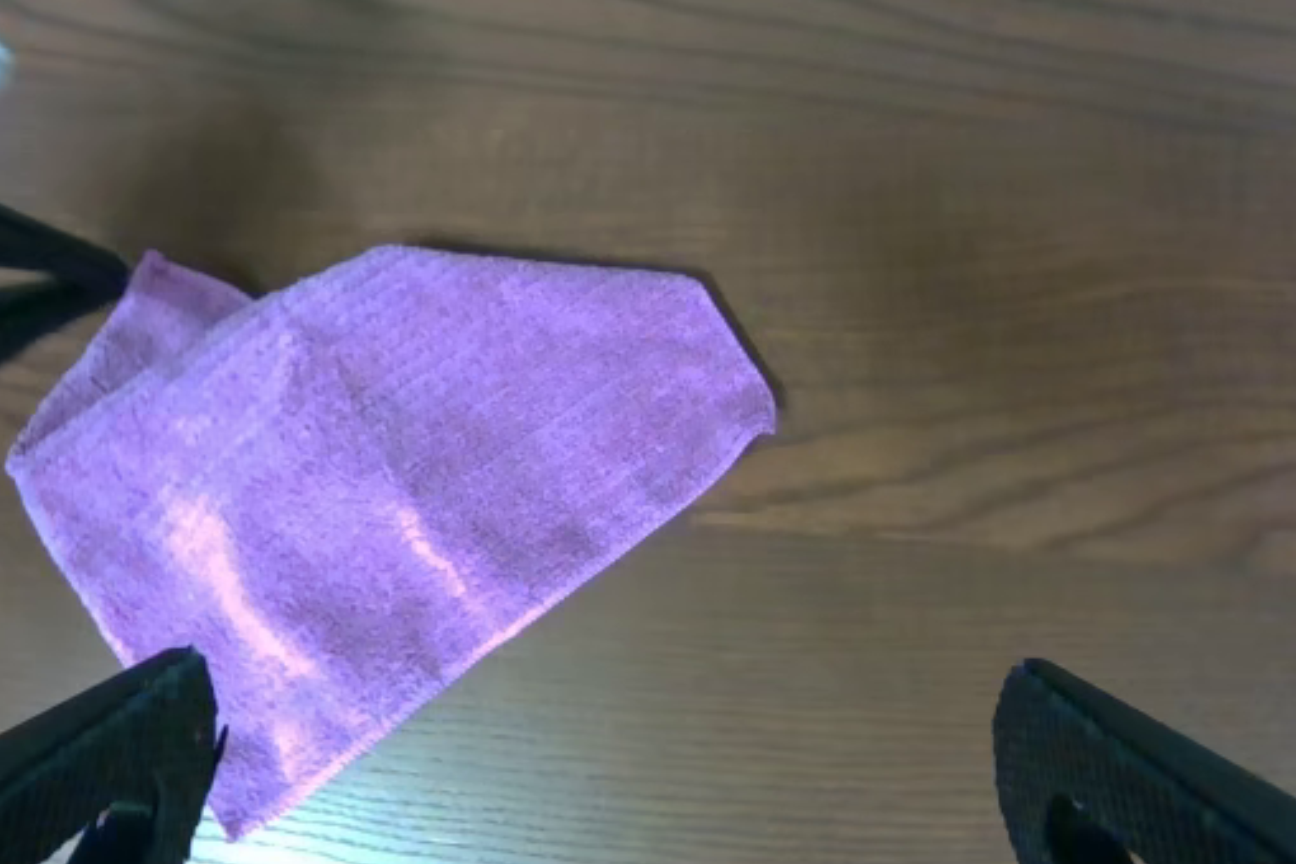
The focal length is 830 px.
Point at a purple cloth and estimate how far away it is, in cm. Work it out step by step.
Pixel: (336, 466)
Endpoints: (98, 624), (565, 267)
Apparent size = sqrt((565 - 98)^2 + (624 - 267)^2) = 588 px
Real size: about 24.1 cm
Distance = focal length * real size / apparent size = 830 * 24.1 / 588 = 34.0 cm
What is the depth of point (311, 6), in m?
0.40
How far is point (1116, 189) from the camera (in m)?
0.36
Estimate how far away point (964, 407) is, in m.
0.34
